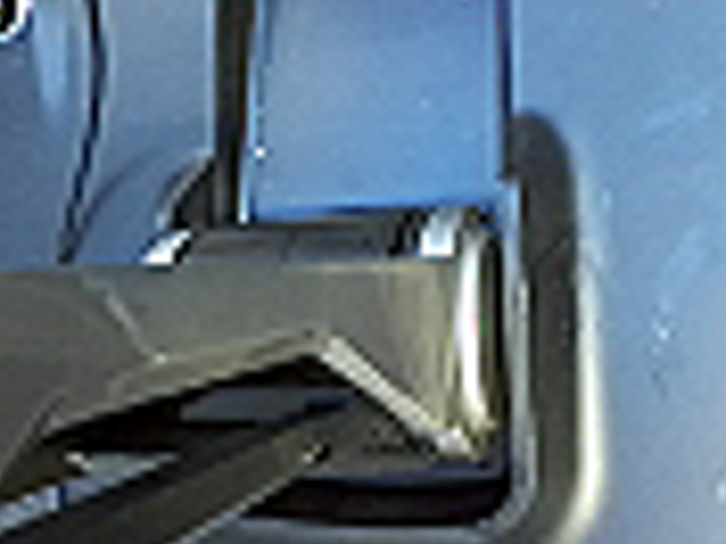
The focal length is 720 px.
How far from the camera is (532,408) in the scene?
1.197 feet

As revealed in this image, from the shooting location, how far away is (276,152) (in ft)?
1.505

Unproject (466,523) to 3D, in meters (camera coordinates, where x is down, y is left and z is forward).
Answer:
(0.138, -0.057, 0.384)

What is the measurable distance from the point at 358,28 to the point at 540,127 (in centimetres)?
12.7

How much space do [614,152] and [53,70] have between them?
38.6 cm

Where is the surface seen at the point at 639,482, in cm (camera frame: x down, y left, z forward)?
(10.6, -14.0, 34.8)

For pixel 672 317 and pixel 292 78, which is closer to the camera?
pixel 672 317

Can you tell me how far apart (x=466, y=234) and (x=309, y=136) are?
159 mm

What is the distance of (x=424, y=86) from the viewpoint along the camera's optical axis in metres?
0.416

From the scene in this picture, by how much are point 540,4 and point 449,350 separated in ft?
0.637

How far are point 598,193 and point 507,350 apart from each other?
93mm

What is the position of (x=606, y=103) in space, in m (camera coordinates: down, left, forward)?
(-0.086, -0.125, 0.365)

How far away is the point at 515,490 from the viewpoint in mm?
367

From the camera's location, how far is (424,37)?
1.361ft

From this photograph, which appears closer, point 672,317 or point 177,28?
point 672,317

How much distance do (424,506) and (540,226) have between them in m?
0.170

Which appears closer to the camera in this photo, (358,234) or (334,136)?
(358,234)

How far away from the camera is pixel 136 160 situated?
495mm

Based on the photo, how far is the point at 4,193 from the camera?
54.2cm

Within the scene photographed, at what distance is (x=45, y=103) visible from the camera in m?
0.527

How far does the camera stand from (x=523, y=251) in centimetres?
37.4
